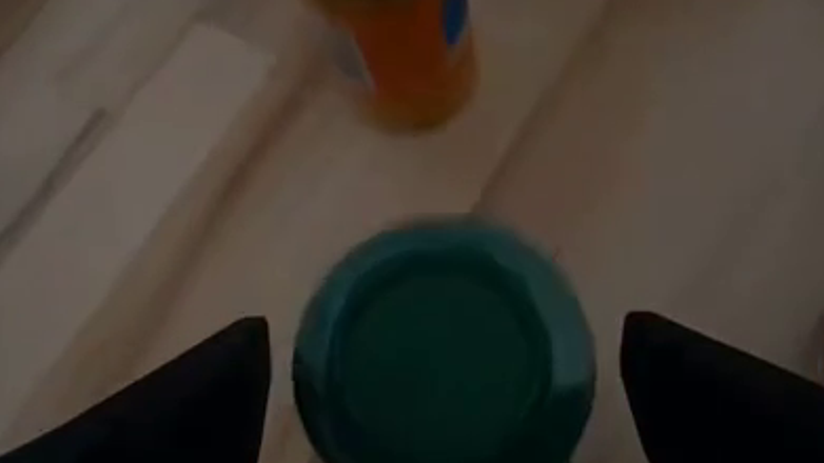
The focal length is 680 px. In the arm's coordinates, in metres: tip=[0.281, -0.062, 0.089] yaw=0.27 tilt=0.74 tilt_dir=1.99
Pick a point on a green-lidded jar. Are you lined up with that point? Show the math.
Green-lidded jar: pixel (441, 367)
Going straight down, the gripper lands at: (447, 346)
Offset right in the picture ≈ 0.000 m
Offset up in the picture ≈ -0.005 m
Picture right, in the arm's axes = (cos(yaw), sin(yaw)) = (cos(0.27), sin(0.27)) = (0.964, 0.267)
Picture up, in the arm's axes = (-sin(yaw), cos(yaw)) = (-0.267, 0.964)
Move = offset right × picture right + offset up × picture up = 0.000 × (0.964, 0.267) + (-0.005) × (-0.267, 0.964) = (0.001, -0.005) m
Target = tip + move = (0.281, -0.062) + (0.001, -0.005) = (0.282, -0.067) m
Distance to move = √(0.001² + (-0.005)²) = 0.005 m
Lined up (within 0.02 m)? 0.005 < 0.02, so yes
